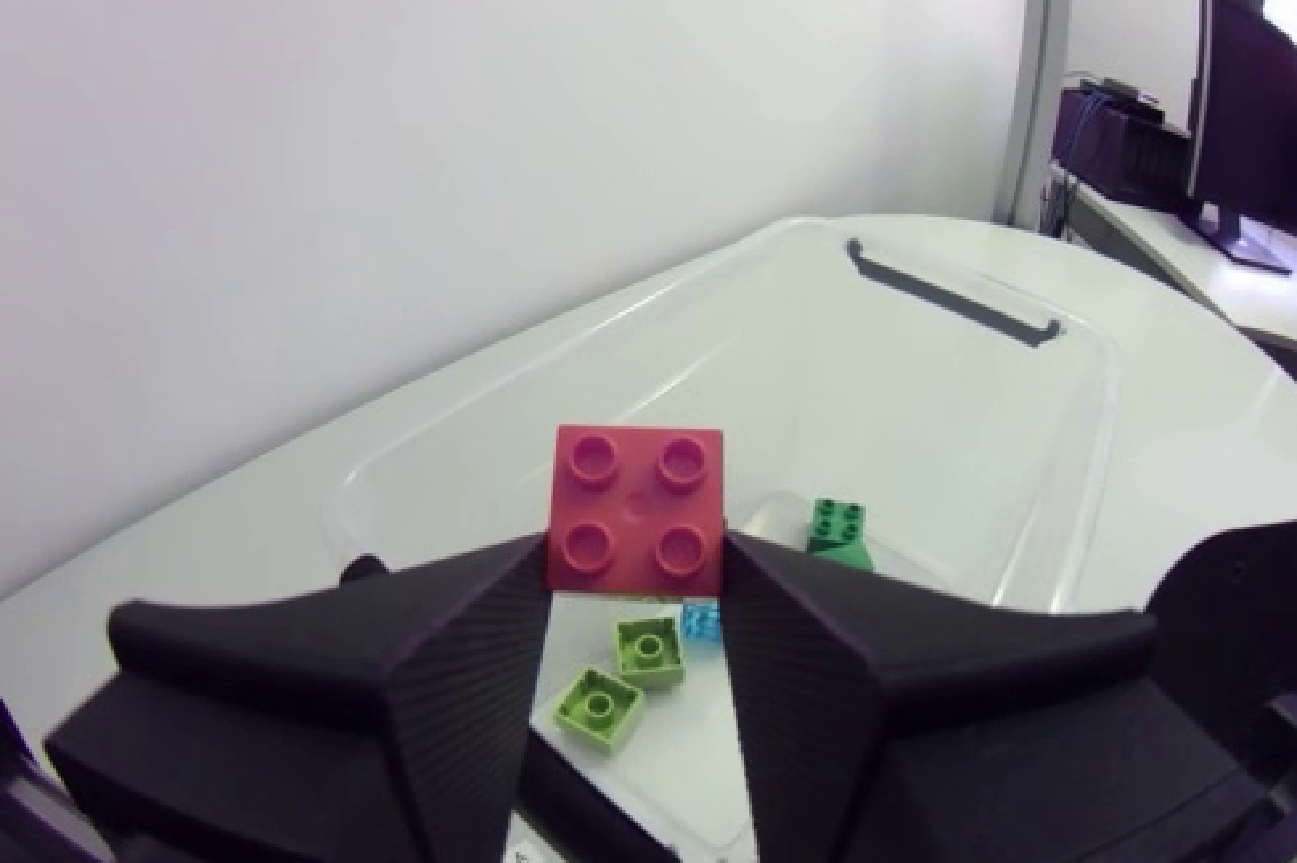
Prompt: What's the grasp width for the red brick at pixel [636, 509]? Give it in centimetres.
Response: 3.0 centimetres

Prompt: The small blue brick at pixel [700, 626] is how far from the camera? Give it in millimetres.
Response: 297 millimetres

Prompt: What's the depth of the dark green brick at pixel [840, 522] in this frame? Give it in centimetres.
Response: 33.5 centimetres

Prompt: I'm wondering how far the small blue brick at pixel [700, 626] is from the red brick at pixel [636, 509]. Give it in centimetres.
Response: 22.2 centimetres

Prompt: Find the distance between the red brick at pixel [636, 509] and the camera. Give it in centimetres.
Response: 10.4 centimetres

